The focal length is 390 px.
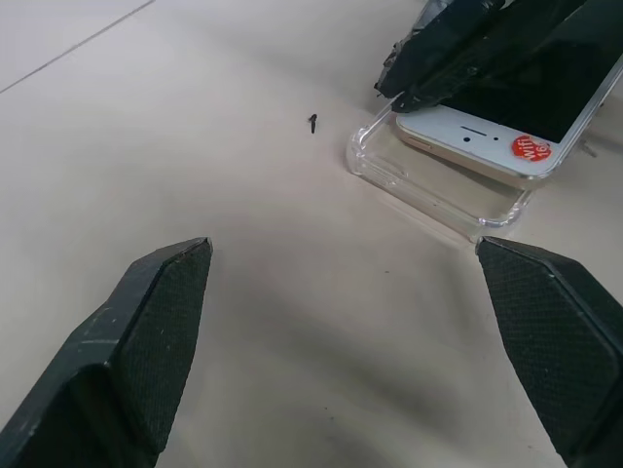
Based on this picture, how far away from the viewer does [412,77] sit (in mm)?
135

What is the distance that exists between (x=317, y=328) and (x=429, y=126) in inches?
3.20

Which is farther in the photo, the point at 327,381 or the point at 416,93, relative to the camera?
the point at 416,93

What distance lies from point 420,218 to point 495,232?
2.4cm

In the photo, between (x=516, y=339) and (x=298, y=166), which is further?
(x=298, y=166)

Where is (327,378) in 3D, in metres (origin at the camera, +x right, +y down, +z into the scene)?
(0.004, 0.037, 0.100)

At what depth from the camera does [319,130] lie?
15.6cm

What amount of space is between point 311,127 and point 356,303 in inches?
3.11

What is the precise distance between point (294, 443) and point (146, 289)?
54mm

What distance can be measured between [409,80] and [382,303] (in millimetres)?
80

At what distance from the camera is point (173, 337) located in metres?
0.073

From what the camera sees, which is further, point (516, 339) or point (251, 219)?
point (251, 219)

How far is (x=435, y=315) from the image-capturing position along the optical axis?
0.109 meters

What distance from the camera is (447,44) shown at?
125mm

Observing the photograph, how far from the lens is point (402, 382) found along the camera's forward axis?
0.323ft

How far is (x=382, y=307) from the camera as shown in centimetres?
11.2

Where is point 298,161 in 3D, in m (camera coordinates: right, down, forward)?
(-0.005, -0.029, 0.148)

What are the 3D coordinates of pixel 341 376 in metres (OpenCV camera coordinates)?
(0.008, 0.037, 0.100)

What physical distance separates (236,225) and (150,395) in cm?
7.3

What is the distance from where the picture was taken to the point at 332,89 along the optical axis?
6.56 inches

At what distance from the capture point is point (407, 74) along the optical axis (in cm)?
13.5
